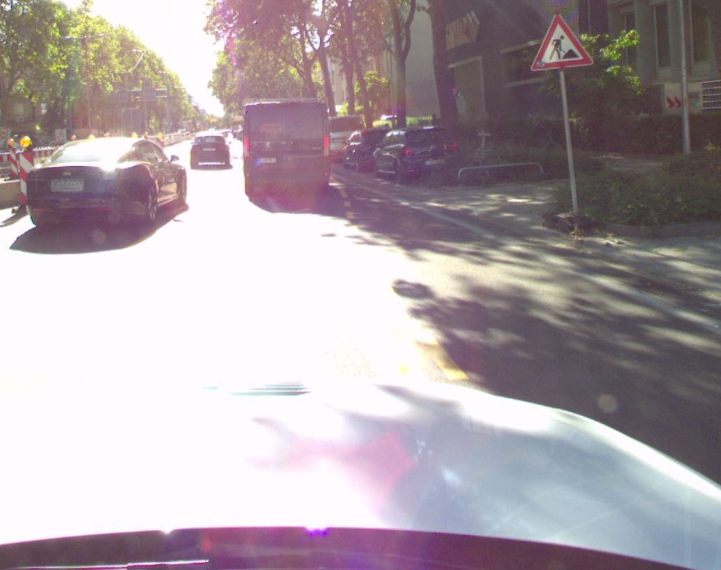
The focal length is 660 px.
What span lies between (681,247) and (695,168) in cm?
191

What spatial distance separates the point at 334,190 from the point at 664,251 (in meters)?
9.23

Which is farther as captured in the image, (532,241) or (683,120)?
(683,120)

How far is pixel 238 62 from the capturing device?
4829 centimetres

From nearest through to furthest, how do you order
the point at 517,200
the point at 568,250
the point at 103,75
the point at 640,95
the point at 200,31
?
the point at 568,250, the point at 517,200, the point at 640,95, the point at 200,31, the point at 103,75

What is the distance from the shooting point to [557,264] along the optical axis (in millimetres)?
7699

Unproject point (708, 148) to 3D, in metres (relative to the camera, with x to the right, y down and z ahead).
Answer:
(5.23, -2.16, 11.01)

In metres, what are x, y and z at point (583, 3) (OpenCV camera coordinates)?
(8.89, -11.18, 26.67)

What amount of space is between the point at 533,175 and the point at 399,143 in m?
3.53

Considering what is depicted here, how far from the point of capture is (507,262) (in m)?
7.82

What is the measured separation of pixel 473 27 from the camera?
1437 inches

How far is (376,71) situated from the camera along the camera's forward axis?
61.4 metres

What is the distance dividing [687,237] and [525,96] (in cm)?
2517

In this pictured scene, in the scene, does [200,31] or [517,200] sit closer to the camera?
[517,200]

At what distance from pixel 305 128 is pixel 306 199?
1.58m

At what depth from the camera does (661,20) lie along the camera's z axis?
25.4 m

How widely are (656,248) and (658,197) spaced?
1.19 metres

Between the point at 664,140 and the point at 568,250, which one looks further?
the point at 664,140

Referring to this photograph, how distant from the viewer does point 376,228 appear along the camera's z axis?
33.0ft

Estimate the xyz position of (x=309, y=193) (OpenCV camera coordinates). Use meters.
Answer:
(-1.25, -2.15, 15.69)

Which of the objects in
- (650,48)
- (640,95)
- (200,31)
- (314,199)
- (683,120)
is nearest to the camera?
(314,199)

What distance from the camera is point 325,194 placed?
49.6ft

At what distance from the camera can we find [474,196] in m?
13.9
